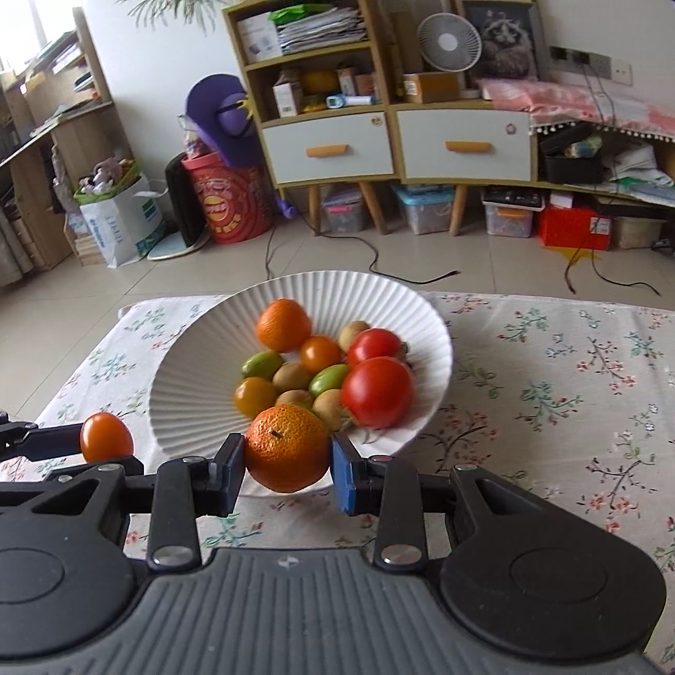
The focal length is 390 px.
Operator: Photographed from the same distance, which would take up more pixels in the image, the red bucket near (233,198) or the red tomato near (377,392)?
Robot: the red bucket
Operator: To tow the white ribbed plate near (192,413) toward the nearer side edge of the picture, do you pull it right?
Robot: no
